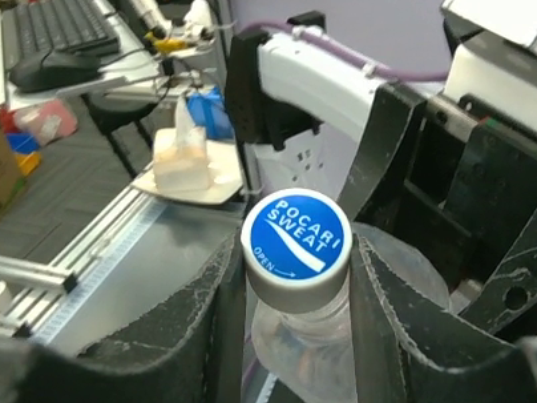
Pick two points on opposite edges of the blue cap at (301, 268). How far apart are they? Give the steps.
Real span ≈ 3.2 cm
Edges: (287, 191), (310, 310)
Apparent span = √((310 - 287)² + (310 - 191)²) = 121 px
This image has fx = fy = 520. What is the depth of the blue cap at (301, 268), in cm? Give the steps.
Depth = focal length · real span / apparent span = 520 · 3.2 / 121 = 13.8 cm
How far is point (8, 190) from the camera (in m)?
2.60
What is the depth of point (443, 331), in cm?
8.1
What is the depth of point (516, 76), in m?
0.20
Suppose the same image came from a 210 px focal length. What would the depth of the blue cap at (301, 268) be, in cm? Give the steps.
Depth = focal length · real span / apparent span = 210 · 3.2 / 121 = 5.6 cm
